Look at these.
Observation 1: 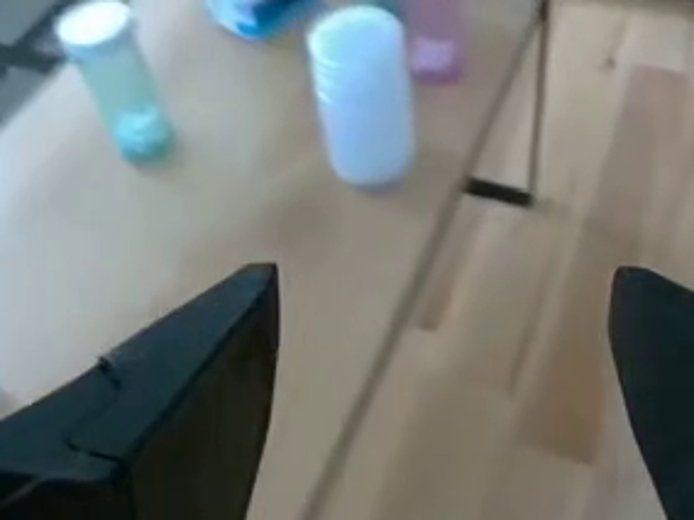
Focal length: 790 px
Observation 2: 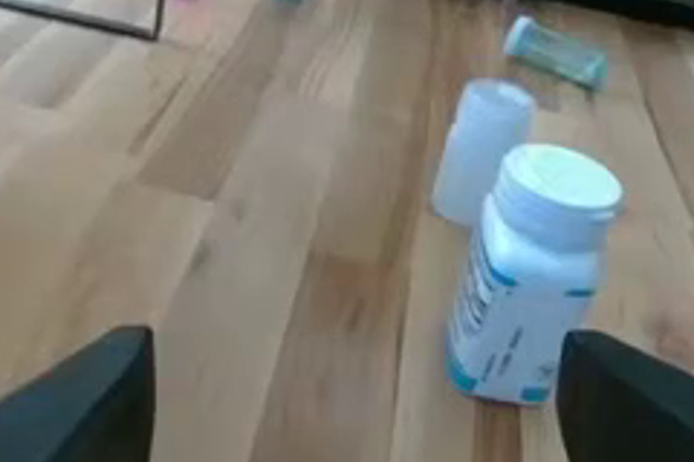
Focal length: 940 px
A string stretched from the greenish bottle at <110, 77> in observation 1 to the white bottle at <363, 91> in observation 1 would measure 96 mm.
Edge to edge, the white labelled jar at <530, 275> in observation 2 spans 42 mm.
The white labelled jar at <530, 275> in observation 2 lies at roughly 301 mm from the camera.
